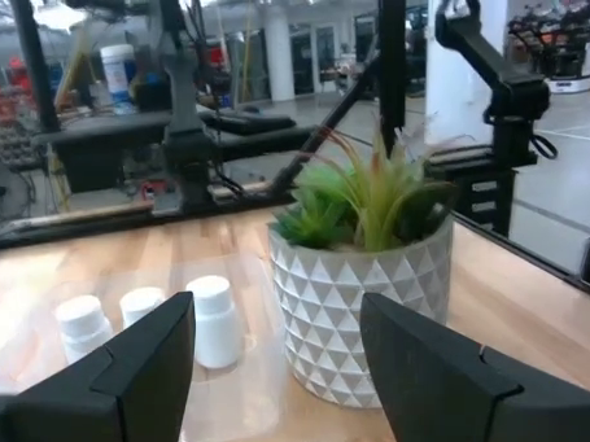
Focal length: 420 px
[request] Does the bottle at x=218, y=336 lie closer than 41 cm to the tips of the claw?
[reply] Yes
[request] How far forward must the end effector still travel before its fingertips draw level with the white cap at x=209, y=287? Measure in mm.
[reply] Approx. 226 mm
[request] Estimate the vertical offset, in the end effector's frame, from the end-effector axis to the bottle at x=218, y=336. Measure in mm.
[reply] Down: 148 mm
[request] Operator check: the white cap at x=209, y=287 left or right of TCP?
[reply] Left
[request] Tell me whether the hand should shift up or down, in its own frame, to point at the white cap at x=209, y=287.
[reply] Down
